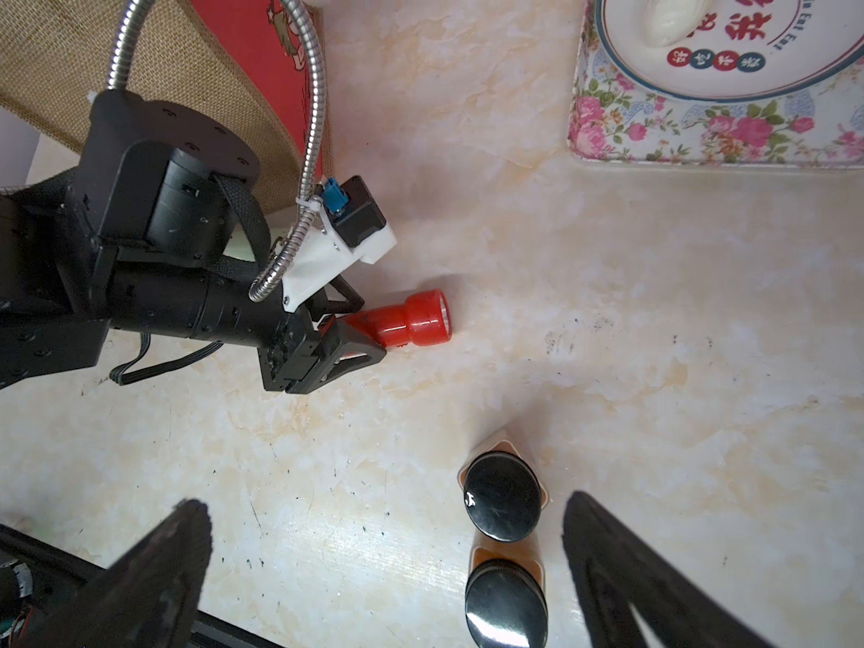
How much reach is still needed along the approach axis to get level with the plate seen at (636,58) (cm)?
32.3 cm.
To center the plate seen at (636,58) on the gripper's axis, what sideways and vertical motion is required (cm)?
Right by 22.1 cm; up by 13.2 cm.
